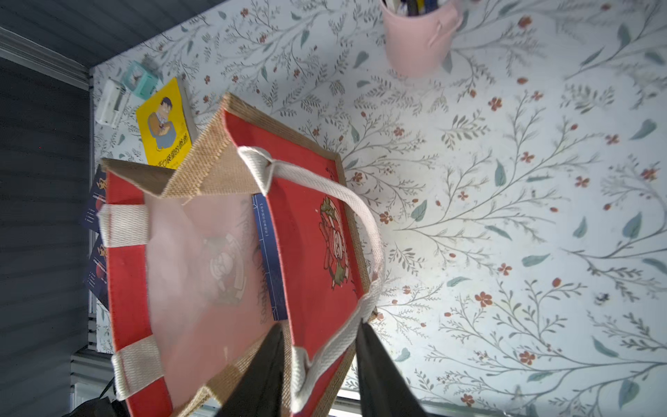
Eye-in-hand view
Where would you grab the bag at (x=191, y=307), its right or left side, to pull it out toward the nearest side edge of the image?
Left.
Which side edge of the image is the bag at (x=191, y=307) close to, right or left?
Left.
